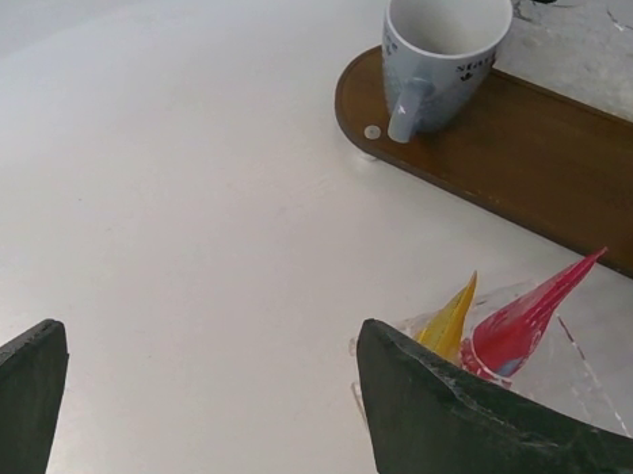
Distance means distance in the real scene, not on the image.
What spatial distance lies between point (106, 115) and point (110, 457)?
0.27m

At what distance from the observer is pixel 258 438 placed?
35.4 centimetres

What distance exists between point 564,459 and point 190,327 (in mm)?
335

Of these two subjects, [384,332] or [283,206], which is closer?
[384,332]

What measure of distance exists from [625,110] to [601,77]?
31mm

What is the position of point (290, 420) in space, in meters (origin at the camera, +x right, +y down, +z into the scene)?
(-0.017, 0.114, 0.359)

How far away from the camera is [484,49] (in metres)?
0.34

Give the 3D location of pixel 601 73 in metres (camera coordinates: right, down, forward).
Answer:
(0.199, -0.115, 0.458)

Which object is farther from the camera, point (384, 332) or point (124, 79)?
point (124, 79)

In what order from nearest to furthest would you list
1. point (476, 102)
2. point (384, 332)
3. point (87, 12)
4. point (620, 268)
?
point (384, 332) → point (620, 268) → point (476, 102) → point (87, 12)

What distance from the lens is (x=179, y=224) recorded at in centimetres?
41.6

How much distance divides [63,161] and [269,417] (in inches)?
10.04

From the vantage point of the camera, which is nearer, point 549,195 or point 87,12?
point 549,195

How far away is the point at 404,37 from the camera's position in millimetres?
370

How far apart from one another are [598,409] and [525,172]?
0.500 feet

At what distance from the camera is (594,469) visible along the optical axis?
0.06 meters

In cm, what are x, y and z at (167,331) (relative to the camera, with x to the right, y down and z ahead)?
(-10.1, 6.3, 38.2)

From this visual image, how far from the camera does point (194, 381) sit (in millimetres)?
368

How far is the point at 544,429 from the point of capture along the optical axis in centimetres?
8.5

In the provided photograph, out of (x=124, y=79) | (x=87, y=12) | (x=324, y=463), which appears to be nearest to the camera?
(x=324, y=463)

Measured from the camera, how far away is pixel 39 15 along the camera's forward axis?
506 millimetres

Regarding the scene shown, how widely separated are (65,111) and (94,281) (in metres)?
0.16

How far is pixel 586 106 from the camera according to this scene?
0.43 m
